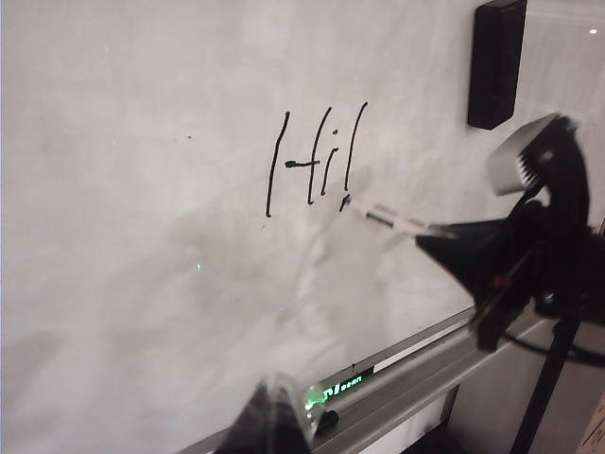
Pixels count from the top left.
* **L/R offset from the gripper to the white marker located at (392, 220):** Right by 3.1 in
* **L/R offset from the gripper to the black eraser located at (496, 61):** Right by 7.3 in
* **vertical end effector jog to the black eraser located at (496, 61) in wrist frame:** Up by 0.7 in
